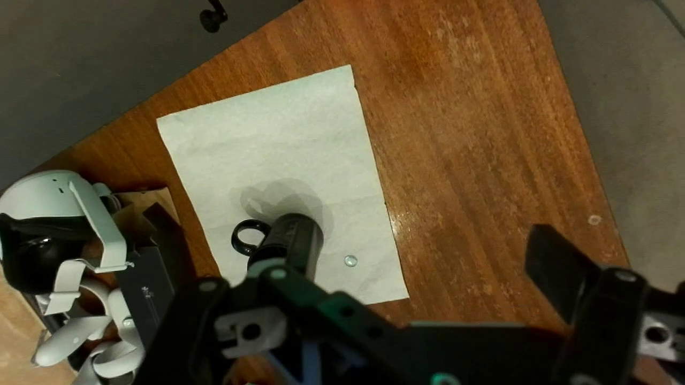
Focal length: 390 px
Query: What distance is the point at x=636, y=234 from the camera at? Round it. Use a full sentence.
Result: In camera coordinates, the point at x=636, y=234 has a depth of 131 cm.
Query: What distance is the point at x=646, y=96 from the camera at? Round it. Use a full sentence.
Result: In camera coordinates, the point at x=646, y=96 has a depth of 115 cm.
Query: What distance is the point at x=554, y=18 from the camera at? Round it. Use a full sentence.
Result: In camera coordinates, the point at x=554, y=18 has a depth of 111 cm.
